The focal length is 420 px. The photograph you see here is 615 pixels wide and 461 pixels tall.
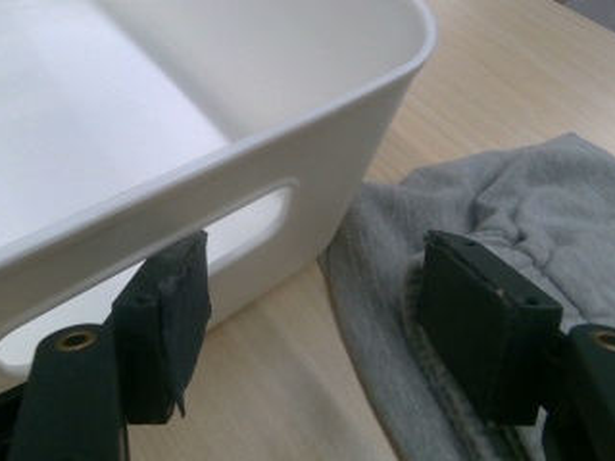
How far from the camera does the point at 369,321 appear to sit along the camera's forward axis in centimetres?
16.4

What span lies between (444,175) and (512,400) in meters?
0.144

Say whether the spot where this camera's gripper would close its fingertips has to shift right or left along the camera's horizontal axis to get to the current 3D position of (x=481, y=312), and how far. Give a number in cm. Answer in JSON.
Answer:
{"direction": "right", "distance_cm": 3.2}

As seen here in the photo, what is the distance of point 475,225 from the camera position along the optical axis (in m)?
0.199

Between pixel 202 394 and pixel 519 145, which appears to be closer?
pixel 202 394

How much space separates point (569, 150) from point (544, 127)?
2.26 inches

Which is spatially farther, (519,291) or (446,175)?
(446,175)

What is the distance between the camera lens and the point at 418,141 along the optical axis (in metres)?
0.238

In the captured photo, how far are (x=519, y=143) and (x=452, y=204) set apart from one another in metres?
0.088

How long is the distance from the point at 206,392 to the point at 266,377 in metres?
0.021

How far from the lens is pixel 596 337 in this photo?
0.222ft

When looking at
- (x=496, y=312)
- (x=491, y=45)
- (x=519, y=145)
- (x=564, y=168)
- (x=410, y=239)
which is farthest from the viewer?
(x=491, y=45)

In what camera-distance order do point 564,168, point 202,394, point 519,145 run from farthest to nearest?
point 519,145, point 564,168, point 202,394

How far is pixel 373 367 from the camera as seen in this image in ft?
0.510

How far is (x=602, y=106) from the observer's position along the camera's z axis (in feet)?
0.948

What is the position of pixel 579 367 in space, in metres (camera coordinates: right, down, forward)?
(0.039, 0.020, 0.063)

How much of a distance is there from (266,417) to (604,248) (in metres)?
0.163

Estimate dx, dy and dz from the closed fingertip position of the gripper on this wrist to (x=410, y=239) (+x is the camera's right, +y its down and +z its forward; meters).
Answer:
(0.044, -0.003, 0.072)

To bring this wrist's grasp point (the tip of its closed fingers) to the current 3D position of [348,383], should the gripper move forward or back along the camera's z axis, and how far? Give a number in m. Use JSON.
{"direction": "forward", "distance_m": 0.040}

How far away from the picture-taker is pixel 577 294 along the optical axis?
0.179 metres

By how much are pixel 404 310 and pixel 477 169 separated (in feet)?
0.285

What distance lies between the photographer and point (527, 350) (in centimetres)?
7.3

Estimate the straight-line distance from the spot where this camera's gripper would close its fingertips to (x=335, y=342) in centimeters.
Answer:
6.1

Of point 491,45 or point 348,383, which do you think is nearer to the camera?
point 348,383

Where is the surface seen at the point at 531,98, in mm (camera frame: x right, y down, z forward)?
(144, -85, 279)

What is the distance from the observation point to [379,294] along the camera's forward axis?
170 millimetres

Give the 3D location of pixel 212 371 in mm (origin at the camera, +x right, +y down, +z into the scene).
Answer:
(-34, 50, 144)
